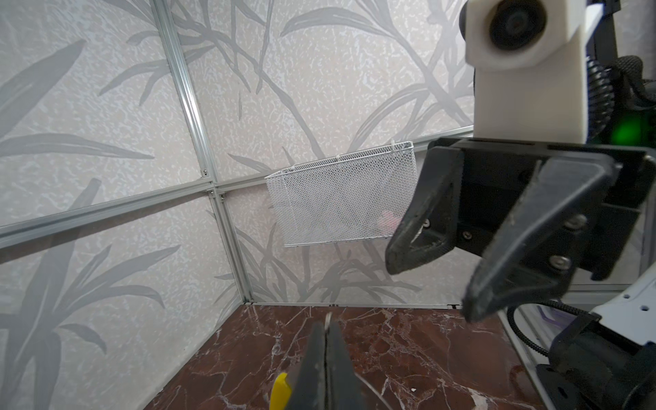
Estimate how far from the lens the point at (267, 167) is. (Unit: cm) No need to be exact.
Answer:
68
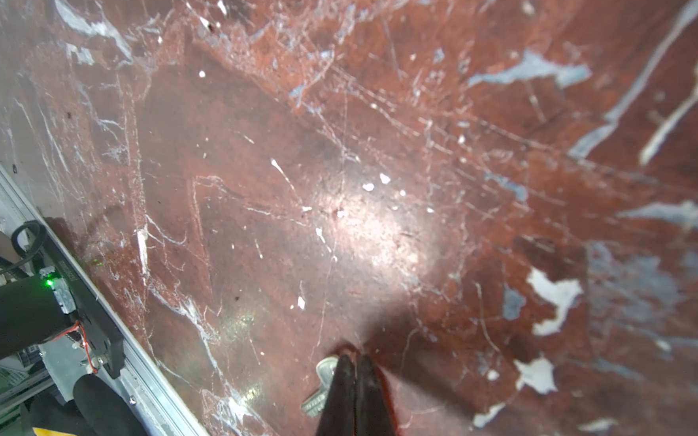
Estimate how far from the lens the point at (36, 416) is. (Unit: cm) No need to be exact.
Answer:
30
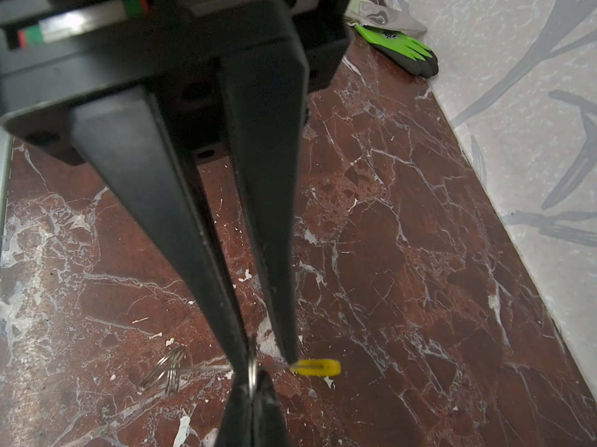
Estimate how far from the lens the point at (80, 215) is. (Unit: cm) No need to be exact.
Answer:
27
